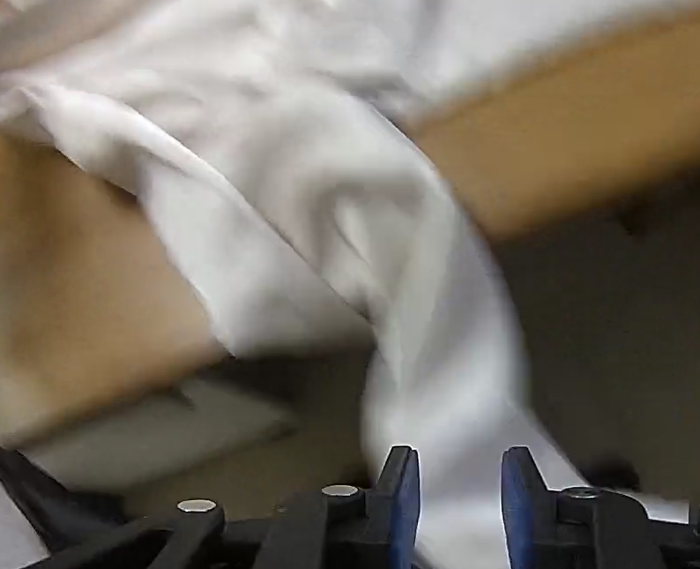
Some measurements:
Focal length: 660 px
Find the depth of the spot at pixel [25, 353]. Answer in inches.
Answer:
14.7 in
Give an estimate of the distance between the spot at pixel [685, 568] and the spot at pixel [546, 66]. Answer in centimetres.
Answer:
30.6 cm
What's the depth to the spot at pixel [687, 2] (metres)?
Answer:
0.320 m
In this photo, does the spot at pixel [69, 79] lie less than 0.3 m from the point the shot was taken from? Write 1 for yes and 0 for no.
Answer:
0
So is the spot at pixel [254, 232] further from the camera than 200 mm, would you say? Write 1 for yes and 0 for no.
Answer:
1
